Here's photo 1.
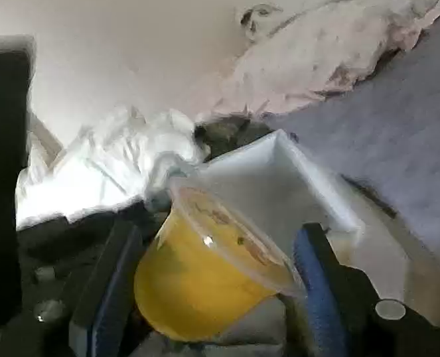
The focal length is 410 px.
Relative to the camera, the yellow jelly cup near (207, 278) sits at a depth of 0.122 m.
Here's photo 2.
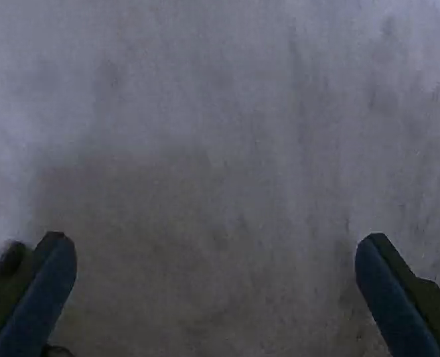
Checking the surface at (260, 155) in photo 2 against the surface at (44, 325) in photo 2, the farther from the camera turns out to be the surface at (260, 155) in photo 2.
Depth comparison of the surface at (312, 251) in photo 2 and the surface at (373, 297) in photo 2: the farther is the surface at (312, 251) in photo 2.
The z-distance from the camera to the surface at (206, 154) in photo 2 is 0.154 m.
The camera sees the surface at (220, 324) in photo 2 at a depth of 0.122 m.
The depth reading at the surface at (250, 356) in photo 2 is 0.116 m.
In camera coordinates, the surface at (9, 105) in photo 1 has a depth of 0.104 m.
